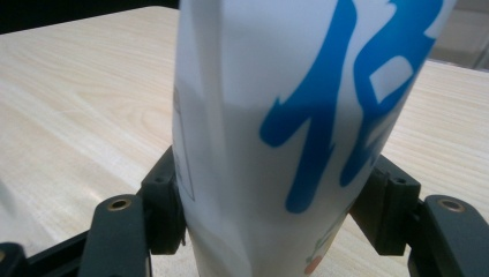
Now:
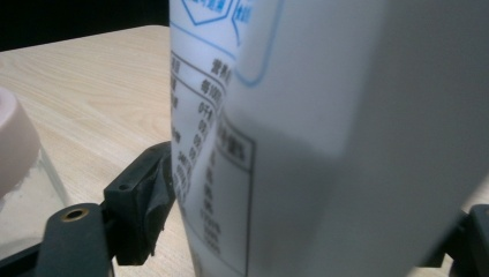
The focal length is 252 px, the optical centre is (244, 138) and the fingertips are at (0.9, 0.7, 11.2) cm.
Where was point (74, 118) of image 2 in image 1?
[61, 110]
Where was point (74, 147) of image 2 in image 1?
[58, 143]
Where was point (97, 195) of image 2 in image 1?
[76, 199]
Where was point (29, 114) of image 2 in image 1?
[16, 106]
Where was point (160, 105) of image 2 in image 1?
[152, 97]
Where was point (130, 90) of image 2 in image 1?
[123, 80]
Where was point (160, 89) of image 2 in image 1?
[154, 79]
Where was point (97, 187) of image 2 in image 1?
[77, 190]
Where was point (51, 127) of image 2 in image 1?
[37, 120]
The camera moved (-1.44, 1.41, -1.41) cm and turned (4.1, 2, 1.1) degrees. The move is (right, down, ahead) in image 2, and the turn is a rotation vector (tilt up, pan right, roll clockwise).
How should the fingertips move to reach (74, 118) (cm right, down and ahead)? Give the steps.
Match in image 1: (61, 110)
Lens distortion: small
With the camera's turn undone = (61, 110) rotated by (-4.1, -2, -1.1) degrees = (48, 131)
Parallax in x = 48 - 74 = -26 px
Pixels from centre = 48 - 244 = -196 px
Depth = (focal length * move right - pixels from centre * move ahead) / parallax = (252 * (-1.44) - (-196) * (-1.41)) / (-26) = (-362.88 - 276.36) / (-26) = -639.24 / (-26) = 24.6 cm
Right of the camera ≈ -16.8 cm
Down from the camera ≈ -2.0 cm
From the fingertips = (right, down, depth) - fingertips = (-16.8, -2.0, 24.6) - (0.9, 0.7, 11.2) = (-17.7, -2.7, 13.4) cm
Is that point where the fingertips would close? no
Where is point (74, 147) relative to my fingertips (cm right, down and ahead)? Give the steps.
Match in image 1: (58, 143)
Lens distortion: small
With the camera's turn undone = (58, 143) rotated by (-4.1, -2, -1.1) degrees = (43, 165)
Parallax in x = 43 - 74 = -31 px
Pixels from centre = 43 - 244 = -201 px
Depth = (focal length * move right - pixels from centre * move ahead) / parallax = (252 * (-1.44) - (-201) * (-1.41)) / (-31) = (-362.88 - 283.41) / (-31) = -646.29 / (-31) = 20.8 cm
Right of the camera ≈ -14.2 cm
Down from the camera ≈ 0.7 cm
From the fingertips = (right, down, depth) - fingertips = (-14.2, 0.7, 20.8) - (0.9, 0.7, 11.2) = (-15.1, 0.0, 9.6) cm
Is that point where the fingertips would close? no
